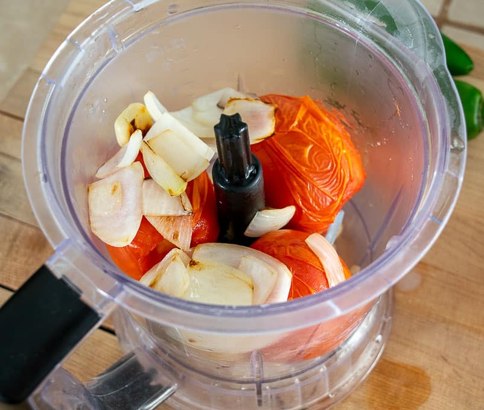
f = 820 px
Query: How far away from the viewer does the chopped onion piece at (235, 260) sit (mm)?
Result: 361 mm
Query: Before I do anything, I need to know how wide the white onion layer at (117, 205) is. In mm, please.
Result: 25 mm
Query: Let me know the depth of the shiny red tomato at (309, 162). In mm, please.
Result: 394 mm
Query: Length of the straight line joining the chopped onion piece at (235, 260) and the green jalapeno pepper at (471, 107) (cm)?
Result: 18.6 cm
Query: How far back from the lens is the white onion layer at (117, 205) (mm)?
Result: 361 mm
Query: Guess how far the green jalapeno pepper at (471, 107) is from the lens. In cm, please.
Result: 46.4 cm
